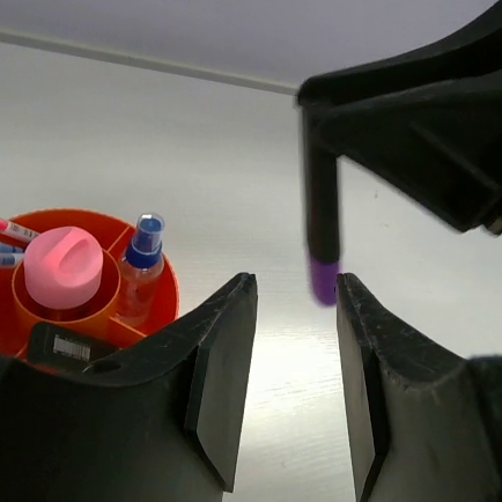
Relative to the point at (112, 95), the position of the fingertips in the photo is lower.
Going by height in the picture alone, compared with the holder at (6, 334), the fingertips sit higher.
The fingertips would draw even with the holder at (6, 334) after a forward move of 56 mm.
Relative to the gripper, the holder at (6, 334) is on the left.
